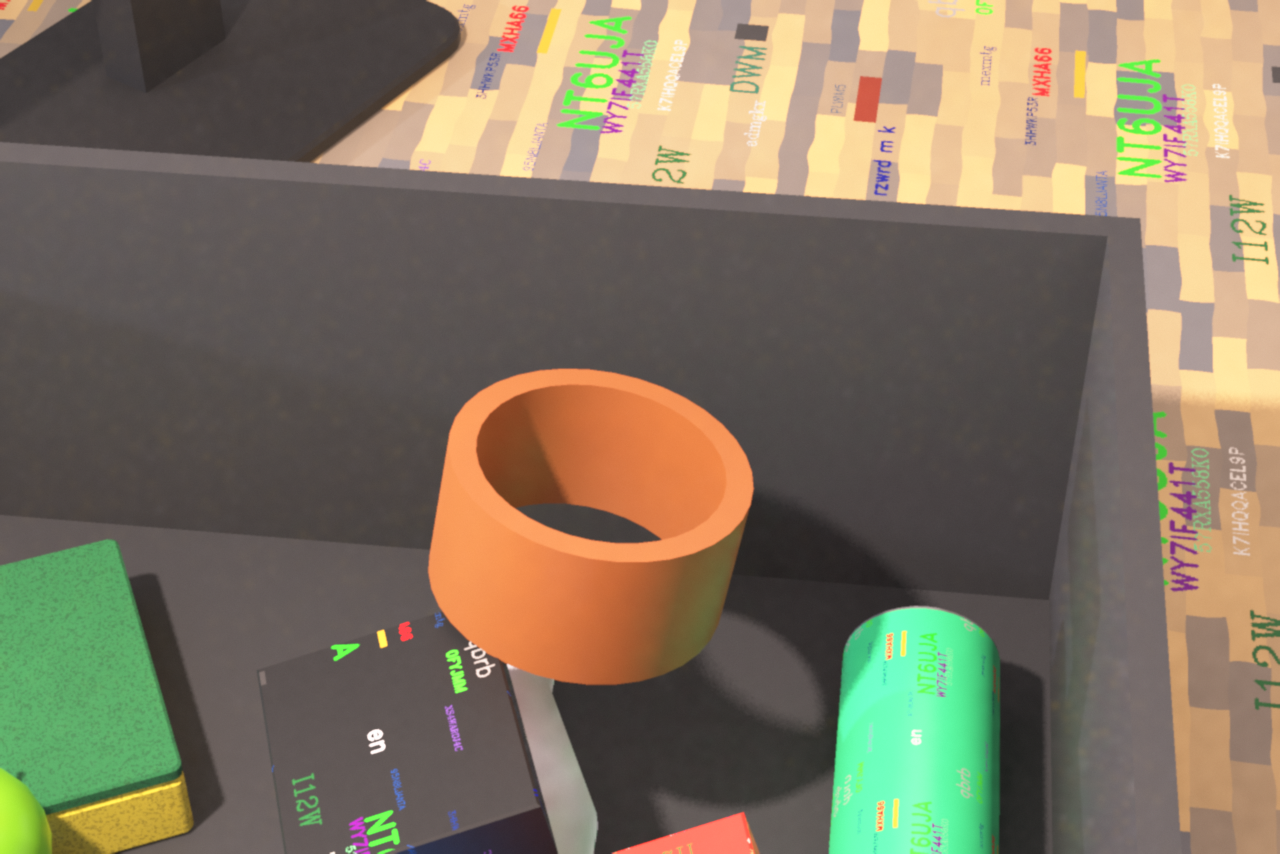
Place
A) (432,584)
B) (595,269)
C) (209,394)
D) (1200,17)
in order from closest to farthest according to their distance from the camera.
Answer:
(432,584), (595,269), (209,394), (1200,17)

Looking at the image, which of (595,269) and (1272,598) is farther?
(1272,598)

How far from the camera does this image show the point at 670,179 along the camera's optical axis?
1.060 m

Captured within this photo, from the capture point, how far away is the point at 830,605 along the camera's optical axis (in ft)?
2.823

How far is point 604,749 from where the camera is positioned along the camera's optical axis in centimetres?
81.1

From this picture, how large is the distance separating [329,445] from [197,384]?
0.170ft

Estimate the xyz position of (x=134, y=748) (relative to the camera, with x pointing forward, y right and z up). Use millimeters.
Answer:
(768, -164, -104)

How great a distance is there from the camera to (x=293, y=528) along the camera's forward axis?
0.883 meters

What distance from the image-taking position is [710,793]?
796mm

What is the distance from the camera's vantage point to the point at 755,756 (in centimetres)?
80.8

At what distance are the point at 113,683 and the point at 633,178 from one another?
37.7 cm

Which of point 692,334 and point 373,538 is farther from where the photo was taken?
point 373,538

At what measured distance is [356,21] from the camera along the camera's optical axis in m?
1.139

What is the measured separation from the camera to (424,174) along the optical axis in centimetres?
77.6

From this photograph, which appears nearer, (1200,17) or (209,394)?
(209,394)

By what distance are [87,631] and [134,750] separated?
2.28 inches

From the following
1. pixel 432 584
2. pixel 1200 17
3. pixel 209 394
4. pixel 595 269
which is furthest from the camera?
pixel 1200 17

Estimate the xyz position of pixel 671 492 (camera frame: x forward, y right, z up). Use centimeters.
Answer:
(74.8, 1.0, -2.1)

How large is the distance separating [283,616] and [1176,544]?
0.333m

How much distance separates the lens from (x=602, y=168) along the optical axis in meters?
1.066

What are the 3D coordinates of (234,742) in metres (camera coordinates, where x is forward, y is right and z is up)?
(0.814, -0.140, -0.109)

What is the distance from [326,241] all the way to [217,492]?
13.3cm

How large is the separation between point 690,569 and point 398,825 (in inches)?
4.35
